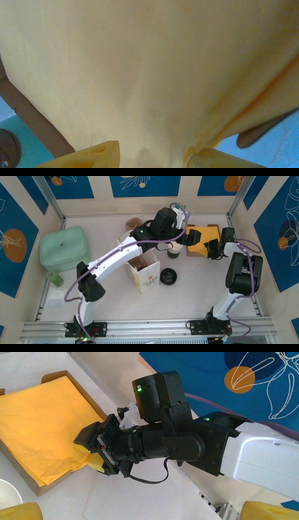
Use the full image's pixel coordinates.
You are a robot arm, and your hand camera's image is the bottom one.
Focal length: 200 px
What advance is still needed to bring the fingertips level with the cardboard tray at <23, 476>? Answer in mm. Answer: Approx. 220 millimetres.
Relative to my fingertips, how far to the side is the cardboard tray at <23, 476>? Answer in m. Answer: Something like 0.21 metres to the left.
